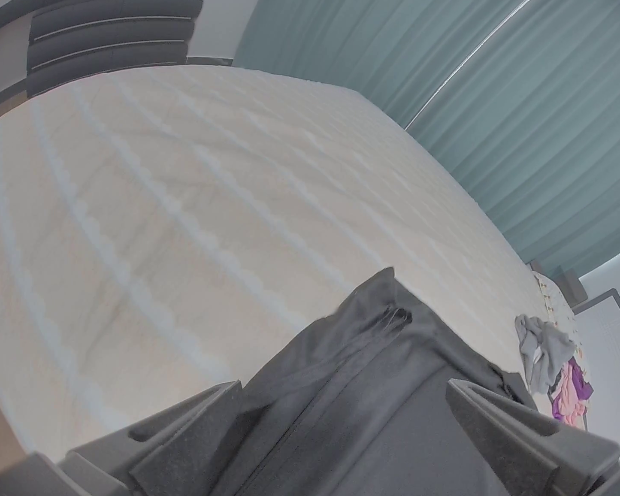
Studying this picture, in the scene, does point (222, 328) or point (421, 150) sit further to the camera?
point (421, 150)

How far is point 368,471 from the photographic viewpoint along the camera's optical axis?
0.438 ft

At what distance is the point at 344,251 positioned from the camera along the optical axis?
0.937ft

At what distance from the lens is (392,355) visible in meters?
0.215

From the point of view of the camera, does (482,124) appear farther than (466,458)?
Yes

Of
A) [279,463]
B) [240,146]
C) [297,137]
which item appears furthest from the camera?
[297,137]

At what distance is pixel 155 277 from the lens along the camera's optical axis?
0.557 feet

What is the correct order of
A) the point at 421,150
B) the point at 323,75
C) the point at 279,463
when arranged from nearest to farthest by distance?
the point at 279,463 → the point at 421,150 → the point at 323,75

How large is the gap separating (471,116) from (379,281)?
1.468 m

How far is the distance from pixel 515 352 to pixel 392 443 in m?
0.452

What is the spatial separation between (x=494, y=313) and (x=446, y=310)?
0.762 feet

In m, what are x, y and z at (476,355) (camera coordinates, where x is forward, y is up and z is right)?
(0.270, -0.170, 0.266)

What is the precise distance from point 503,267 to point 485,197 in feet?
2.777

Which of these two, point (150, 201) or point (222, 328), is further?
point (150, 201)

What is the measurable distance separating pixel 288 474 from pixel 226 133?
0.415m

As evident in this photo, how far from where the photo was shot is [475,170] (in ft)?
3.880

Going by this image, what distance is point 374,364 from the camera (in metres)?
0.200

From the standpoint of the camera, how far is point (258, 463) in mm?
116

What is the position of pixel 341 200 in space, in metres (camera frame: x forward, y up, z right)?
(0.349, 0.075, 0.049)

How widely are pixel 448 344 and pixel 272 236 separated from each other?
0.275 metres

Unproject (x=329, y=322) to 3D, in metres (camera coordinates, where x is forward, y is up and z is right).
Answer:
(0.208, -0.072, 0.018)

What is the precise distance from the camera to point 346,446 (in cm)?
14.3

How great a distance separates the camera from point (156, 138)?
0.257m
